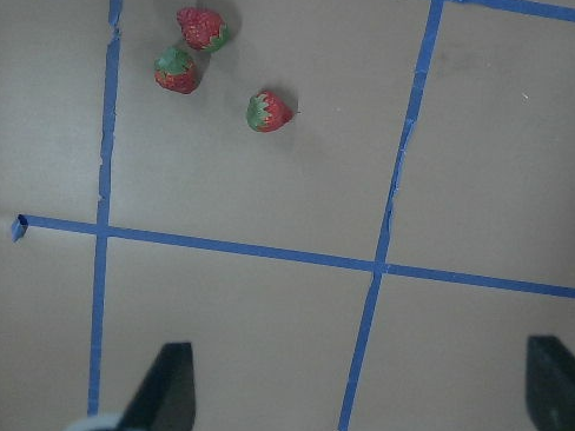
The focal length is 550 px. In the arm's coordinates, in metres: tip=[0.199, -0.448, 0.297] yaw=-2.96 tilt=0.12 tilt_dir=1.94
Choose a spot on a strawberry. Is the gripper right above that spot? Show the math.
Strawberry: pixel (204, 28)
Going straight down, the gripper lands at: (324, 144)
Gap right in the picture ~ -0.085 m
Gap up in the picture ~ 0.094 m
Picture right, in the arm's axes = (cos(yaw), sin(yaw)) = (cos(-2.96), sin(-2.96)) = (-0.984, -0.181)
Picture up, in the arm's axes = (-sin(yaw), cos(yaw)) = (0.181, -0.984)
Move = gap right * picture right + gap up * picture up = -0.085 * (-0.984, -0.181) + 0.094 * (0.181, -0.984) = (0.101, -0.077) m
Goal = tip + move = (0.199, -0.448) + (0.101, -0.077) = (0.300, -0.525) m
Length of the move = sqrt(0.101**2 + (-0.077)**2) = 0.127 m
Lined up (within 0.02 m)? 0.127 >= 0.02, so no
